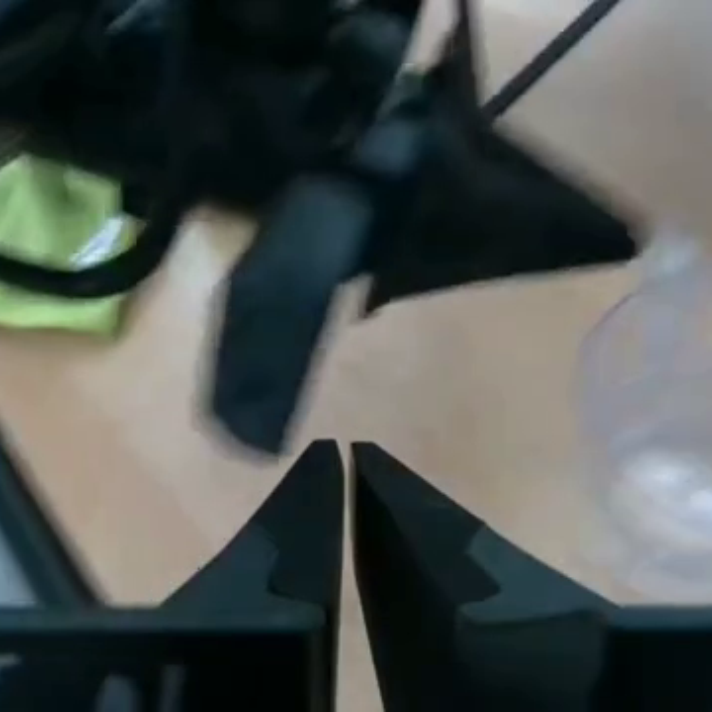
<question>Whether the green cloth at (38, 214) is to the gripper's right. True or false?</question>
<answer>false</answer>
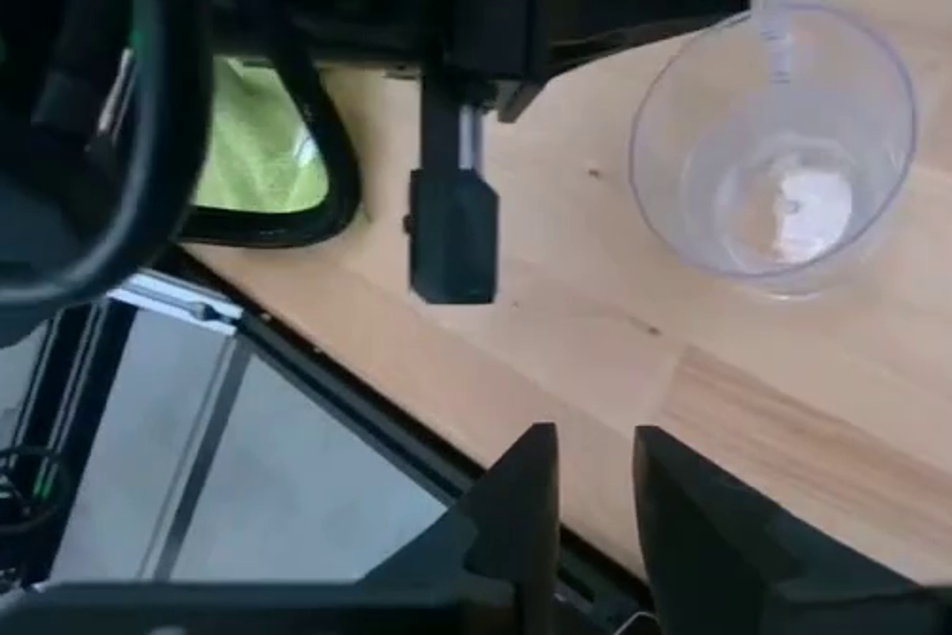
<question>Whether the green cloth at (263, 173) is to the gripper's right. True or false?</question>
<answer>false</answer>
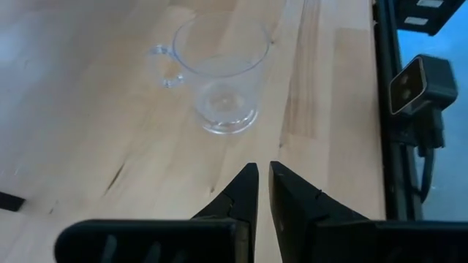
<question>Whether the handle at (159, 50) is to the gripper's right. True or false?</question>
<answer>false</answer>
